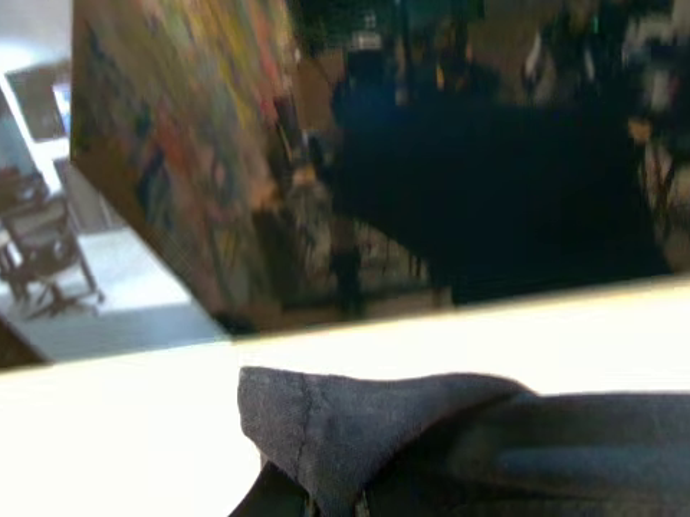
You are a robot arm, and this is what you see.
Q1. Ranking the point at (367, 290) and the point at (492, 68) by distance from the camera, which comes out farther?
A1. The point at (367, 290).

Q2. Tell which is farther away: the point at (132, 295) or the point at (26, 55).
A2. The point at (132, 295).

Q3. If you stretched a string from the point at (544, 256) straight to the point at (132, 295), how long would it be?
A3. Approximately 0.411 metres.

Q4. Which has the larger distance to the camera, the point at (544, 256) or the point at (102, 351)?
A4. The point at (102, 351).

